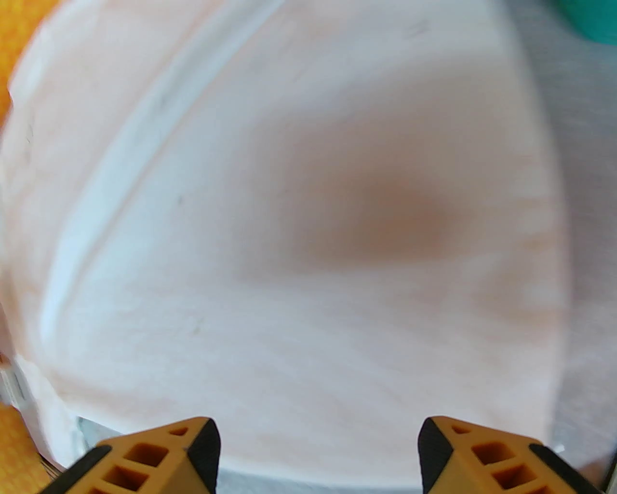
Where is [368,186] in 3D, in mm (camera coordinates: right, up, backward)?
(25, 35, -139)

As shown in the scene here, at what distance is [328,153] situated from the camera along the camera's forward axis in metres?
0.142

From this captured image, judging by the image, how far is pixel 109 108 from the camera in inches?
7.38

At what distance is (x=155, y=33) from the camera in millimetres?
171

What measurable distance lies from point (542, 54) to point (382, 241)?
0.455 feet

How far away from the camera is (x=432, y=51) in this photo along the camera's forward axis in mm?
123

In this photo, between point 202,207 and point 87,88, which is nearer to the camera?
point 202,207

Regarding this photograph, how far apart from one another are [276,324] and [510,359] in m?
0.114

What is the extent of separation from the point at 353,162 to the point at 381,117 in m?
0.025

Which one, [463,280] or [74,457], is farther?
[74,457]

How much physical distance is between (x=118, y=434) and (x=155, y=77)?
0.955 feet

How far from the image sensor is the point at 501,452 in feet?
0.204

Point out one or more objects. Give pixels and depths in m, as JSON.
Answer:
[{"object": "white fabric", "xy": [299, 231], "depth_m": 0.149}]

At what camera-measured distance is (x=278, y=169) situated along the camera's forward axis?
15.0 centimetres

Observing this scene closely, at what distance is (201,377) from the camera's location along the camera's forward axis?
17.5 centimetres

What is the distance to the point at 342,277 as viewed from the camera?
5.69 inches

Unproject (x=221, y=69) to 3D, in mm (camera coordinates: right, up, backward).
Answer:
(-53, 113, -156)

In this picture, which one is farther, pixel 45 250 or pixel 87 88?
pixel 45 250
